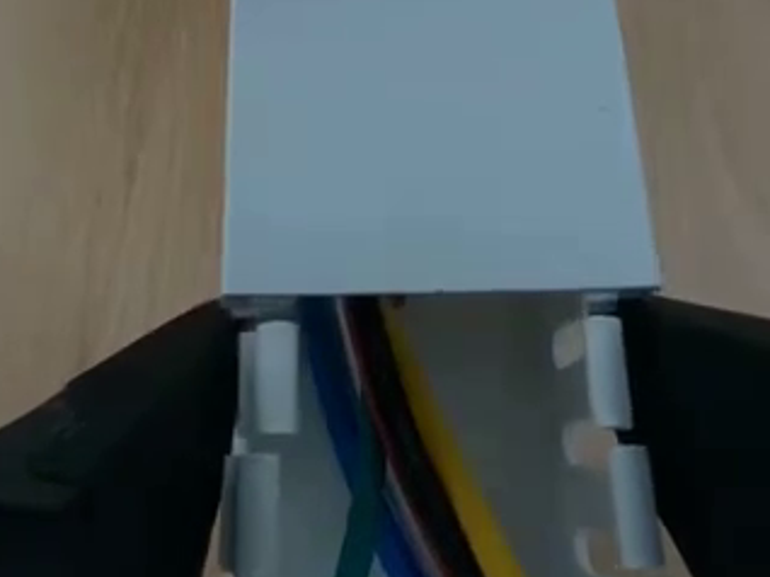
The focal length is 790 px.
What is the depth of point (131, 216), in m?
0.141
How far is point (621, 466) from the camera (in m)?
0.085
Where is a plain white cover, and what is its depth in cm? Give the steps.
Position in the image: (434, 163)
Endpoints: (233, 23), (616, 23)
Span in the image = 616 − 233 = 383 px
True span ≈ 4.6 cm
Distance from the camera = focal length × true span / span in the image = 790 × 4.6 / 383 = 9.5 cm
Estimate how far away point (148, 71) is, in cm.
15.1
